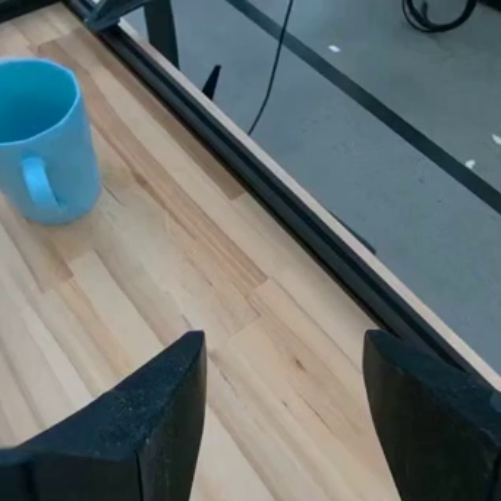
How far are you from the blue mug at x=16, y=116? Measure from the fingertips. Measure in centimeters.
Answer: Approx. 35.0 centimeters
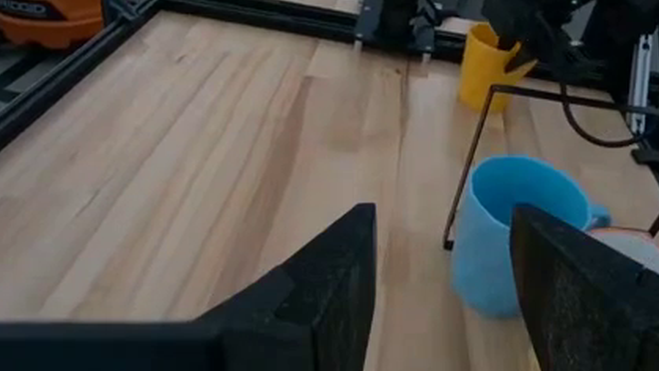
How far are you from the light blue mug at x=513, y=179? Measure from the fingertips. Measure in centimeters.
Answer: Approx. 30.9 centimeters
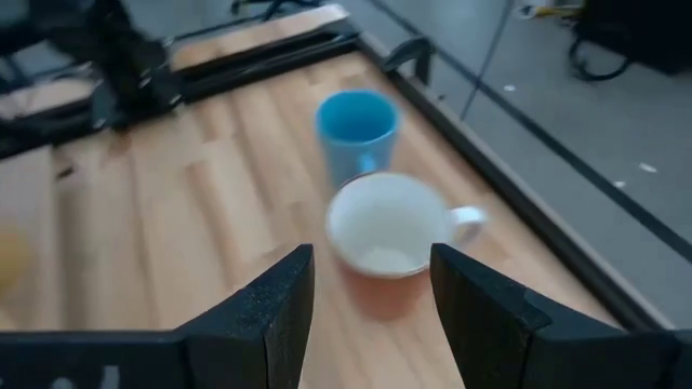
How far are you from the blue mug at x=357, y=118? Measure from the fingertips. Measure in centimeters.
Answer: Approx. 32.2 centimeters
